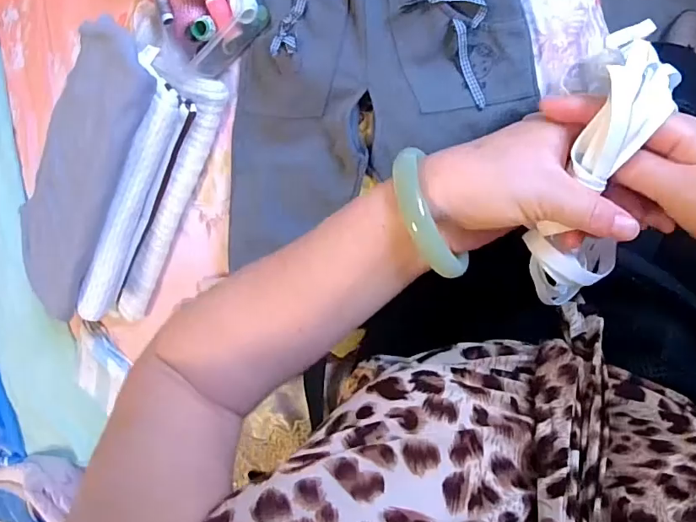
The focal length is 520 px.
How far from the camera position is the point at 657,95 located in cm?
22.3

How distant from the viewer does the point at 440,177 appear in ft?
0.84

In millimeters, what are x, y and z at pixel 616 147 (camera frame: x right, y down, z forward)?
(135, -57, 233)

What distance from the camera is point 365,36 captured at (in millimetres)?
461

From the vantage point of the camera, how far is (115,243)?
1.871 ft

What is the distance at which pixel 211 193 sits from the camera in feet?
1.97

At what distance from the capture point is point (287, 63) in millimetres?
485

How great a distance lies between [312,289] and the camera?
29.2 cm

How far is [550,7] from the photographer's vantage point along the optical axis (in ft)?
1.42

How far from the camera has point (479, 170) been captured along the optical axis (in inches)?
9.94
